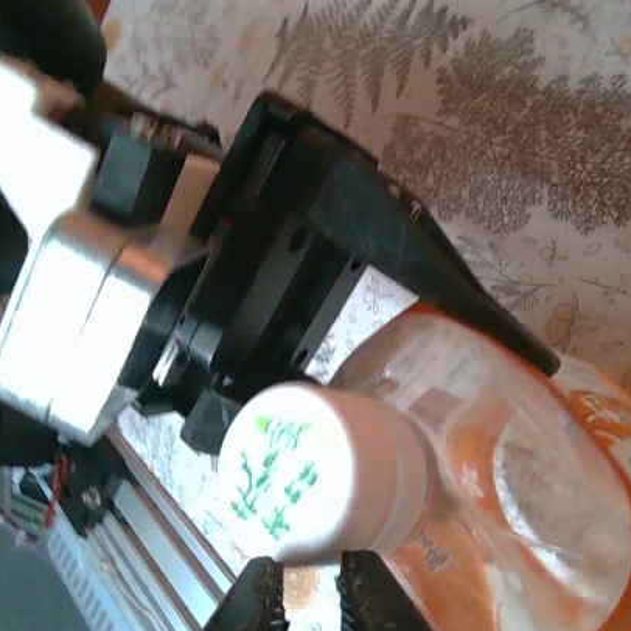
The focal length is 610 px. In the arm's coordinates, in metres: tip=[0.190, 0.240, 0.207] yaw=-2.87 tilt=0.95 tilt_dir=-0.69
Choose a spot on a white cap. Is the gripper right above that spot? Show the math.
White cap: pixel (322, 467)
Going straight down, the gripper lands at: (456, 566)
Gap right in the picture ≈ 0.007 m, ignoring height (the point only appears left of the landing spot because of the viewpoint)
Gap up in the picture ≈ 0.018 m
Picture right, in the arm's axes = (cos(yaw), sin(yaw)) = (cos(-2.87), sin(-2.87)) = (-0.963, -0.268)
Picture up, in the arm's axes = (-sin(yaw), cos(yaw)) = (0.268, -0.963)
Move = gap right · picture right + gap up · picture up = 0.007 · (-0.963, -0.268) + 0.018 · (0.268, -0.963) = (-0.002, -0.019) m
New position = tip + move = (0.190, 0.240) + (-0.002, -0.019) = (0.188, 0.221) m
Distance to move = √((-0.002)² + (-0.019)²) = 0.019 m
Lined up (within 0.02 m)? 0.019 < 0.02, so yes
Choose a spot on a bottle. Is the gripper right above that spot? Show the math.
Bottle: pixel (550, 527)
Going straight down, the gripper lands at: (456, 566)
Gap right in the picture ≈ 0.022 m
Gap up in the picture ≈ 0.008 m
Picture right, in the arm's axes = (cos(yaw), sin(yaw)) = (cos(-2.87), sin(-2.87)) = (-0.963, -0.268)
Picture up, in the arm's axes = (-sin(yaw), cos(yaw)) = (0.268, -0.963)
Move = gap right · picture right + gap up · picture up = 0.022 · (-0.963, -0.268) + 0.008 · (0.268, -0.963) = (-0.019, -0.014) m
New position = tip + move = (0.190, 0.240) + (-0.019, -0.014) = (0.171, 0.226) m
Distance to move = √((-0.019)² + (-0.014)²) = 0.024 m
Lined up (within 0.02 m)? 0.024 ≥ 0.02, so no
